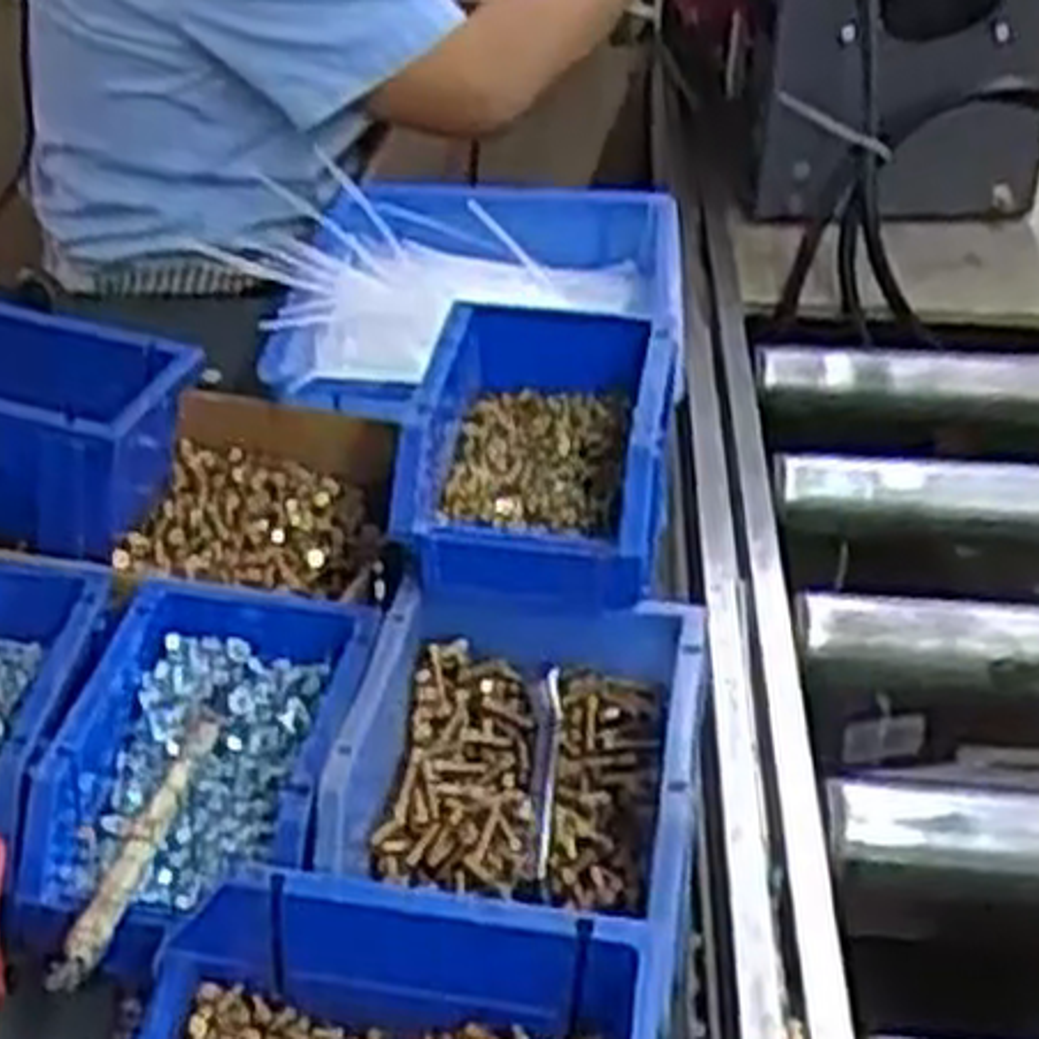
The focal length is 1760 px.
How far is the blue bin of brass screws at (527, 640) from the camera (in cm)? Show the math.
Edges: (325, 762), (697, 765)
Actual size: about 13.5 cm
Size in pixels = sqrt((697 - 325)^2 + (765 - 762)^2) = 372 px
Depth = focal length * actual size / size in pixels = 1760 * 13.5 / 372 = 63.9 cm
